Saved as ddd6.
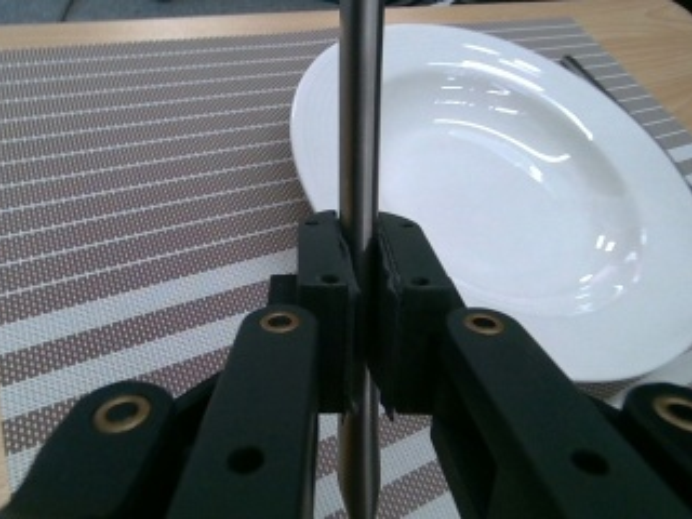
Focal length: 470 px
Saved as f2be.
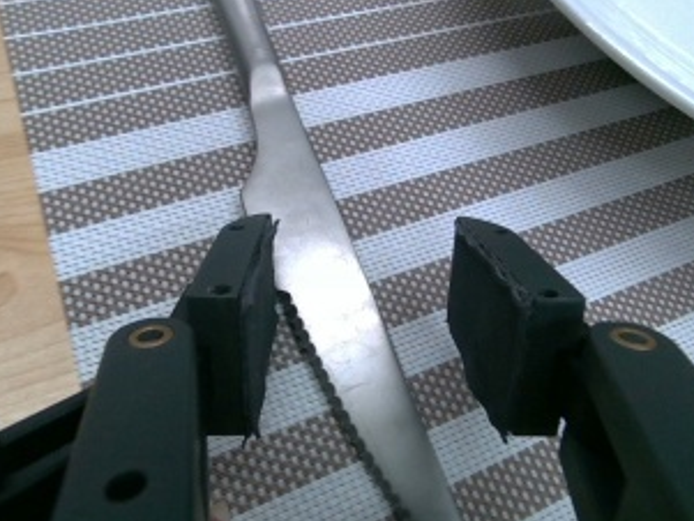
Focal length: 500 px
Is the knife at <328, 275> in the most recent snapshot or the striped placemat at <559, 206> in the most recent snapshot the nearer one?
That's the knife.
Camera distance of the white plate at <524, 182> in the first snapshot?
That's 26.0 centimetres.
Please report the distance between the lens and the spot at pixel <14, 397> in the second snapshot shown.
It's roughly 9.3 centimetres from the lens.
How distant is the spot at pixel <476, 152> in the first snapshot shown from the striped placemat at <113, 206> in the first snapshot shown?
Approximately 18.8 centimetres.
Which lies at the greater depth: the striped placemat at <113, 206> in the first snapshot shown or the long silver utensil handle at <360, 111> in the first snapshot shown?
The striped placemat is deeper.
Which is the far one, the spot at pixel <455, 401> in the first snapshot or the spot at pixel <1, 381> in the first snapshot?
The spot at pixel <1, 381> in the first snapshot, by depth.
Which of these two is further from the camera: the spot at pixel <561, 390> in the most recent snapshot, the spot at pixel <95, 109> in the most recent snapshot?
The spot at pixel <95, 109> in the most recent snapshot is more distant.
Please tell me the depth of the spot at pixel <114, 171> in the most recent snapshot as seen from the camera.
Its depth is about 11.5 centimetres.
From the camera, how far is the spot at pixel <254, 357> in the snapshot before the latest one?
Estimated at 6.7 centimetres.
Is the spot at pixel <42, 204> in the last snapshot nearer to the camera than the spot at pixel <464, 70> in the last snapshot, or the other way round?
Pretty sure it's the spot at pixel <42, 204> in the last snapshot.
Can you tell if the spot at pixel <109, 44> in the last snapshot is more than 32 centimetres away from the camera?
No
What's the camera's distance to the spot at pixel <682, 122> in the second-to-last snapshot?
About 35.5 centimetres from the camera.
